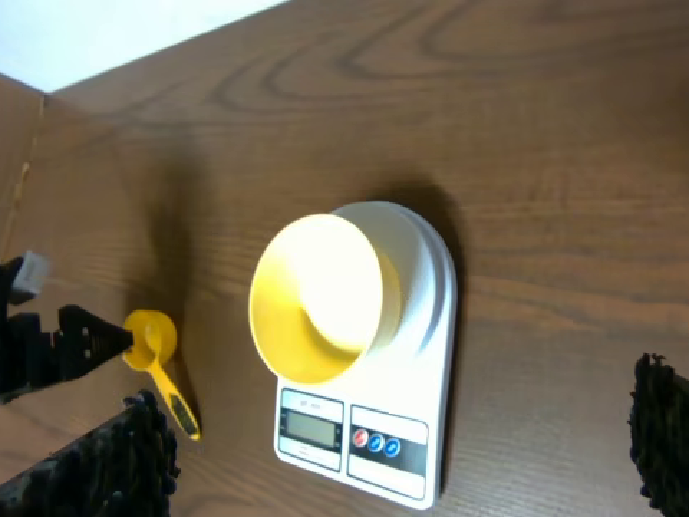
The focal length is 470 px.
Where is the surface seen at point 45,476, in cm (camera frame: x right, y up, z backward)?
(-4.3, -3.1, -7.0)

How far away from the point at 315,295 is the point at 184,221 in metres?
0.271

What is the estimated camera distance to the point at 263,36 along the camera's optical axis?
558 millimetres

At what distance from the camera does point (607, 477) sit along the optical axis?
0.269m

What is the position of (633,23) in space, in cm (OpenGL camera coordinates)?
(20.5, 16.7, -31.0)

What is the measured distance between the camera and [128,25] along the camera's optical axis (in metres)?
0.654

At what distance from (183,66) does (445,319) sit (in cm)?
52.9

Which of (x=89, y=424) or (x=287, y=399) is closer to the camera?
(x=287, y=399)

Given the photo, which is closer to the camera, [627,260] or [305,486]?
[627,260]

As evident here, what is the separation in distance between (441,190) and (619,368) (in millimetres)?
185

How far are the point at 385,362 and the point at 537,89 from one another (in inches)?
9.28

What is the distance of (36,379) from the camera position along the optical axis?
41.6cm

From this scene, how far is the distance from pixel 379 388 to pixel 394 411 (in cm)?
2.0

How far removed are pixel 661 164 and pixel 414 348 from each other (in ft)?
0.668

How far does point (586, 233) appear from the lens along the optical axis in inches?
11.93

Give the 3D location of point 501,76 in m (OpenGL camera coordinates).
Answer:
(0.127, 0.146, -0.363)

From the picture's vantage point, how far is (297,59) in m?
0.514

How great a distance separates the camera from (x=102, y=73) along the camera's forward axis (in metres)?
0.791

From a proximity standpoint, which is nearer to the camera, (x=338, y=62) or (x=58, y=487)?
(x=58, y=487)

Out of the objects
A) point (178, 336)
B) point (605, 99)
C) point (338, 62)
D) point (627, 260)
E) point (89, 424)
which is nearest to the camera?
point (627, 260)

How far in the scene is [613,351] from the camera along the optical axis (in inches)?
11.02

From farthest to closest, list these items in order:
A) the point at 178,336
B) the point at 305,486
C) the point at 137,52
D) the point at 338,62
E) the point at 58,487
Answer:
the point at 137,52 → the point at 178,336 → the point at 338,62 → the point at 305,486 → the point at 58,487

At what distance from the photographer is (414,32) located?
42.5 cm
